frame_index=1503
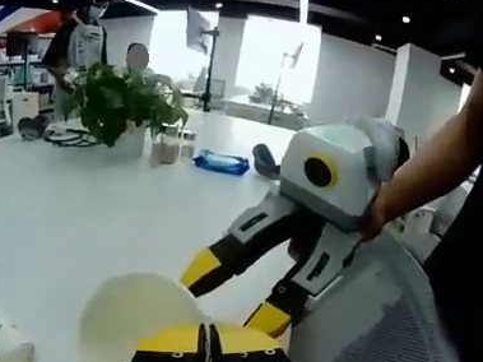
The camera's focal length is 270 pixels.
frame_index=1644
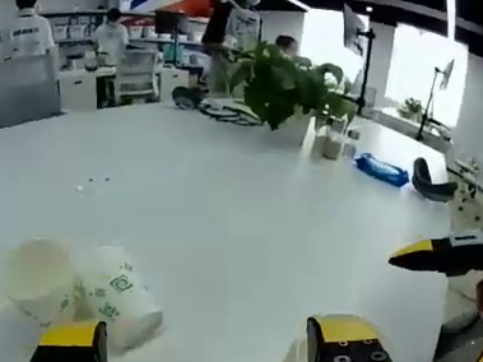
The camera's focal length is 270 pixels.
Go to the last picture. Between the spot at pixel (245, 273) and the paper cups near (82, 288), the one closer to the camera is the paper cups near (82, 288).
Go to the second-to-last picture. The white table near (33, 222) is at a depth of 0.4 metres.
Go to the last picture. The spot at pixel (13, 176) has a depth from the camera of 0.4 metres.
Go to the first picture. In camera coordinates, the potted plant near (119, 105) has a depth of 0.7 metres.
